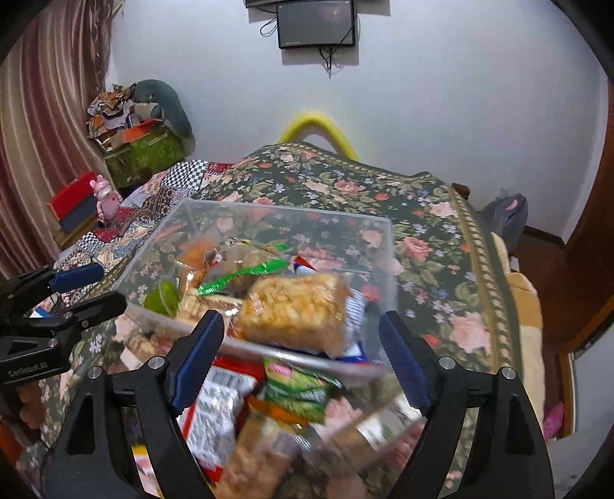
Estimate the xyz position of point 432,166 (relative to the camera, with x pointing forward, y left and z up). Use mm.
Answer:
(1171, -777, 519)

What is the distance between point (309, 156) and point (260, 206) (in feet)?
1.214

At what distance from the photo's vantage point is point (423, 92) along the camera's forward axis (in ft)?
2.941

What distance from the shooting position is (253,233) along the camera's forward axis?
0.295 meters

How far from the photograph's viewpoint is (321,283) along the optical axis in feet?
0.540

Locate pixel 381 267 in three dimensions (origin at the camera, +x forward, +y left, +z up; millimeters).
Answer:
(215, -77, -12)

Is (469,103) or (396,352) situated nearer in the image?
(396,352)

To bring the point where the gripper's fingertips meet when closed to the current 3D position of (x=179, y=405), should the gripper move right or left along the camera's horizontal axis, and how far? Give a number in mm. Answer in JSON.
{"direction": "left", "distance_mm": 39}

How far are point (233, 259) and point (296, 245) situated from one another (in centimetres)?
10.0

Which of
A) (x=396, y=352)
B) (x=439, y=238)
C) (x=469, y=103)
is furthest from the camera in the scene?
(x=469, y=103)

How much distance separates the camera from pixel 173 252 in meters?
0.259

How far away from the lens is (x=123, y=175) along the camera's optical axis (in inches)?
47.85

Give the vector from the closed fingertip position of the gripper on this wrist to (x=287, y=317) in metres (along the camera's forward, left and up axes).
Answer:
(0.020, 0.009, -0.004)

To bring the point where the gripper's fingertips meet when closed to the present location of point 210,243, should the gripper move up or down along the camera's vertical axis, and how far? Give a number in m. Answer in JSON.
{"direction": "up", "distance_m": 0.048}

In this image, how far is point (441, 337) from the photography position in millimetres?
213

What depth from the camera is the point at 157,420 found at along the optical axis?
4.4 cm

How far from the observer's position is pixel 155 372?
6.3cm

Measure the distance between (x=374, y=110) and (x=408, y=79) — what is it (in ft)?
0.896

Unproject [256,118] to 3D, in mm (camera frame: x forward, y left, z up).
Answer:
(1260, 267, 830)

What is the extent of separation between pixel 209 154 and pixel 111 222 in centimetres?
94.7

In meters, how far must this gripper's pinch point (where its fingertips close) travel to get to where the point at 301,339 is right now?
0.026

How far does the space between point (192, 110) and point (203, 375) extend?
5.668 ft

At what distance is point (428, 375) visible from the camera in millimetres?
63

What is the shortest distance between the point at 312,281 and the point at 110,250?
734mm

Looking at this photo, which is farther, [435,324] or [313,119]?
[313,119]

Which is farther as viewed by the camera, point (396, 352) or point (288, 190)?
point (288, 190)

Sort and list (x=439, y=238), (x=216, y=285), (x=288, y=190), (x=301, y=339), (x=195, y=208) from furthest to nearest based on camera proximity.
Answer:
(x=288, y=190)
(x=439, y=238)
(x=195, y=208)
(x=216, y=285)
(x=301, y=339)
